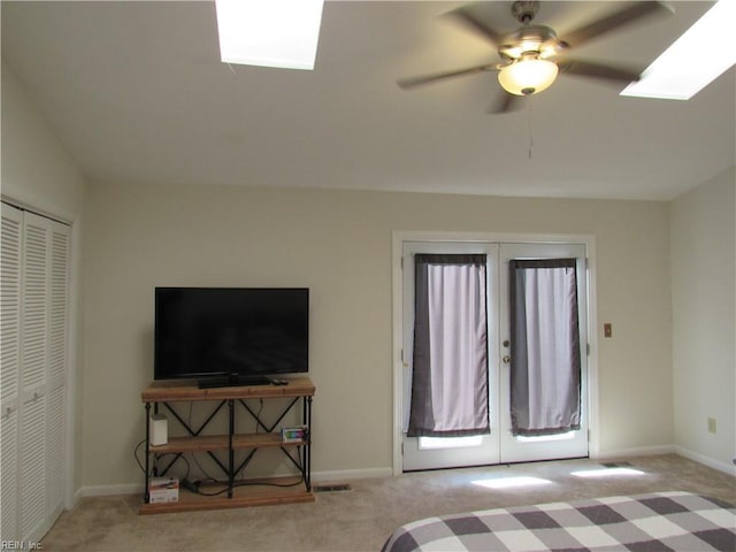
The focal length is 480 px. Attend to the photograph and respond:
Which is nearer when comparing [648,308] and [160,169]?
[160,169]

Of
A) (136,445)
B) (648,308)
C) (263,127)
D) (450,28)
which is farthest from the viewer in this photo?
(648,308)

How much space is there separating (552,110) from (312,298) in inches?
85.7

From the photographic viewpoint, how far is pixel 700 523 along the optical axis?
1756 mm

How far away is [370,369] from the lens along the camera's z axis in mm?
3918

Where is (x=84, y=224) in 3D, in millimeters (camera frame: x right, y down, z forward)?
(-2078, -375, 3508)

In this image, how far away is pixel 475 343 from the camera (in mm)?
4090

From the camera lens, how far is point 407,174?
144 inches

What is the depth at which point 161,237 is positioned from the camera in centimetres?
365

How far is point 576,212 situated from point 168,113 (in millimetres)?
3442

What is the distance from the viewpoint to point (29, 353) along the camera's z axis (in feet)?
8.97

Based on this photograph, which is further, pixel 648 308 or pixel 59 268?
pixel 648 308

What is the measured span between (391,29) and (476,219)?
2175 mm

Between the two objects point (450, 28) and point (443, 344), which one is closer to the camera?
point (450, 28)

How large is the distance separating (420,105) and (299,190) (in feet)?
4.47

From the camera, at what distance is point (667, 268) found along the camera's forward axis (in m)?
4.50

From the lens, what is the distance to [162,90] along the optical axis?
2611 millimetres

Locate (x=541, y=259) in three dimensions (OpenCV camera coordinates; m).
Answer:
(1.53, -0.15, 4.23)

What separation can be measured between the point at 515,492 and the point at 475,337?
1.22 m

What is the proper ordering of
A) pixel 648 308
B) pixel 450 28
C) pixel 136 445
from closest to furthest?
1. pixel 450 28
2. pixel 136 445
3. pixel 648 308

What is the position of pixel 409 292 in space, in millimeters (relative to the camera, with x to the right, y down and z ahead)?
(354, 140, 4031)

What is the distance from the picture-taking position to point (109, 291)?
11.6 feet

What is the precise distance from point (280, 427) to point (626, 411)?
3.10 metres
